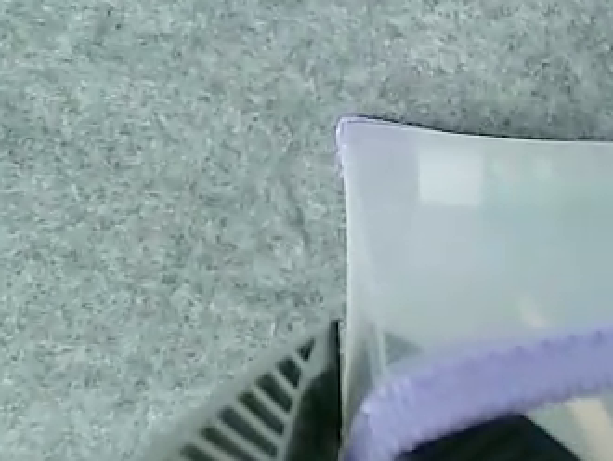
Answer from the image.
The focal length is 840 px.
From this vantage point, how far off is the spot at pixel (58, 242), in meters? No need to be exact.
I'd say 0.29 m.
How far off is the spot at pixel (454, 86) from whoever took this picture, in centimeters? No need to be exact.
I'd say 30 cm.
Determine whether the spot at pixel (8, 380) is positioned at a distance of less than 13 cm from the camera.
no
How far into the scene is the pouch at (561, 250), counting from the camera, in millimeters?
I'd say 270 mm.
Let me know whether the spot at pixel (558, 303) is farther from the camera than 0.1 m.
yes
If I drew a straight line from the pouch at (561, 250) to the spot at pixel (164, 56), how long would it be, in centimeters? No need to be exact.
Approximately 15 cm.
